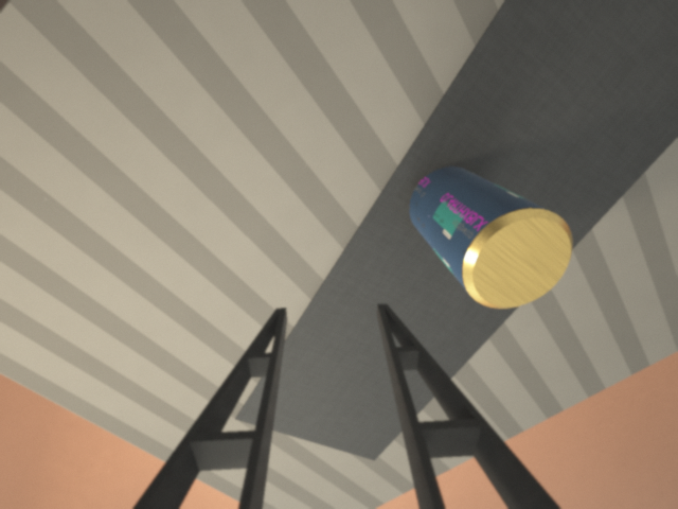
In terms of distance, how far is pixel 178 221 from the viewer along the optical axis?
0.289 m

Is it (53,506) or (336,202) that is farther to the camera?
(53,506)

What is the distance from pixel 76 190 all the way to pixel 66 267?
77 millimetres

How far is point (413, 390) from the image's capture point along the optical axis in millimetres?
406

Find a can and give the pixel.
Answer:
(491,237)

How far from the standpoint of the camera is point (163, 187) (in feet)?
0.904

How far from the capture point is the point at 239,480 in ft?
1.497

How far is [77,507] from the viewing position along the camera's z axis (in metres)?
1.502

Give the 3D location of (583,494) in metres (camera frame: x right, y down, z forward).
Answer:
(1.357, 1.334, 1.844)

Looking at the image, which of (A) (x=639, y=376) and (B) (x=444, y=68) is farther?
(A) (x=639, y=376)

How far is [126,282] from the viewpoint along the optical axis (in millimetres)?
311

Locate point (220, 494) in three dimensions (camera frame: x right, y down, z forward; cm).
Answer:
(-55.3, 112.3, 155.3)

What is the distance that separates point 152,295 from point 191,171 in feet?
0.430

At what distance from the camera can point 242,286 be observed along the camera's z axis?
1.061 ft

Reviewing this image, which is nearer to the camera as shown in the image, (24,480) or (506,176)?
(506,176)

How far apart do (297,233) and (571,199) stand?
25.9cm

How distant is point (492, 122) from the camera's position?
0.274 m

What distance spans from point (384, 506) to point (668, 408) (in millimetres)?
1453
